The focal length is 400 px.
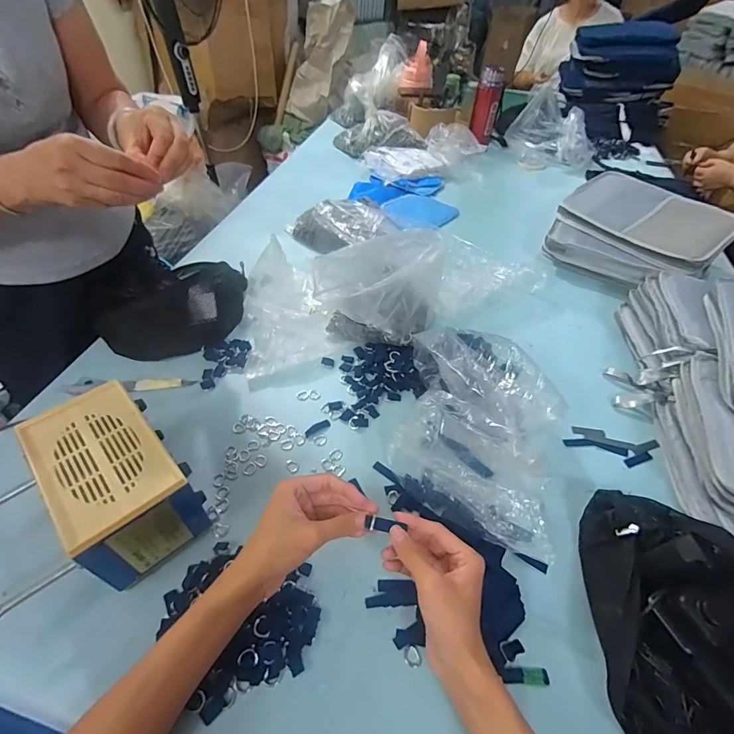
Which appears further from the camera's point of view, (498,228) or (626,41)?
(626,41)

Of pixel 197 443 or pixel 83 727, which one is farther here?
pixel 197 443

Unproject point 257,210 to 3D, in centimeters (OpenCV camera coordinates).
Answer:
(-28.7, -41.1, 104.7)

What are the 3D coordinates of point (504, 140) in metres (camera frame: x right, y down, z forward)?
(0.473, -0.778, 1.367)

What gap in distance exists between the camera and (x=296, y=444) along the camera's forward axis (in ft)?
1.878

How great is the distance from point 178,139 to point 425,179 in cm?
84.7

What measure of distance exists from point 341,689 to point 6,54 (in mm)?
795

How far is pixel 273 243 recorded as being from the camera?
2.477 feet

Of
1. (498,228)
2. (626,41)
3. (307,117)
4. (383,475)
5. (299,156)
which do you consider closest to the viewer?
(383,475)

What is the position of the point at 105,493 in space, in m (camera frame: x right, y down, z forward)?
(-0.257, 0.124, 0.390)

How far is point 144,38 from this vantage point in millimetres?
2005

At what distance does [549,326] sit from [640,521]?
0.422m

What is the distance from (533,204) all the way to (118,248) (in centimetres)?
106.3

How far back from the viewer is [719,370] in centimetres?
56.2

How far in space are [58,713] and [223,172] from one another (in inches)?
89.45

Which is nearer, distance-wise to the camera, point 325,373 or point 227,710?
point 227,710

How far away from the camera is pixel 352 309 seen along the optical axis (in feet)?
1.963

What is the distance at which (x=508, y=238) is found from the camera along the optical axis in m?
1.021

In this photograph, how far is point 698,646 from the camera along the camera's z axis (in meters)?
0.379

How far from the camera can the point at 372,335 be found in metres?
0.681

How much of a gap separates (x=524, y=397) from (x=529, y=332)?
31.1cm

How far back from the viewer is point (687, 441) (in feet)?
1.842

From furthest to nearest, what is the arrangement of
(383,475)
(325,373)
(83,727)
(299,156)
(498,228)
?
(299,156), (498,228), (325,373), (383,475), (83,727)
